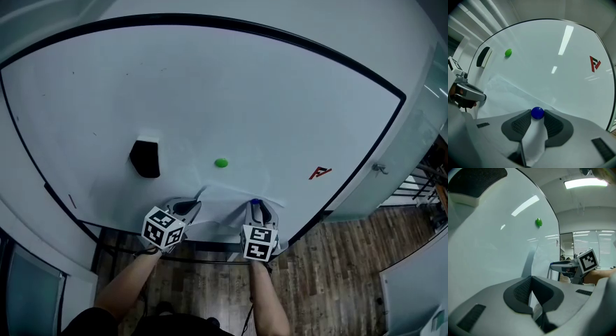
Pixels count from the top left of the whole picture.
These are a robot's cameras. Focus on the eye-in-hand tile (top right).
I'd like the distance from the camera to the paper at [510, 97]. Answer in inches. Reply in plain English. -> From the lens, the paper at [510, 97] is about 5.2 inches away.
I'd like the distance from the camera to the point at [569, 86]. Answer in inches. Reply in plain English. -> From the lens, the point at [569, 86] is about 3.7 inches away.
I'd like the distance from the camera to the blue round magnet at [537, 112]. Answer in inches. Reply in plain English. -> From the lens, the blue round magnet at [537, 112] is about 4.1 inches away.
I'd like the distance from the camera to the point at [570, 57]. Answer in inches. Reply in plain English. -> From the lens, the point at [570, 57] is about 4.0 inches away.
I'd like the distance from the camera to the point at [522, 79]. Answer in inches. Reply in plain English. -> From the lens, the point at [522, 79] is about 5.0 inches away.
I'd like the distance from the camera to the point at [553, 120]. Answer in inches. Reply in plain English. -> From the lens, the point at [553, 120] is about 2.6 inches away.
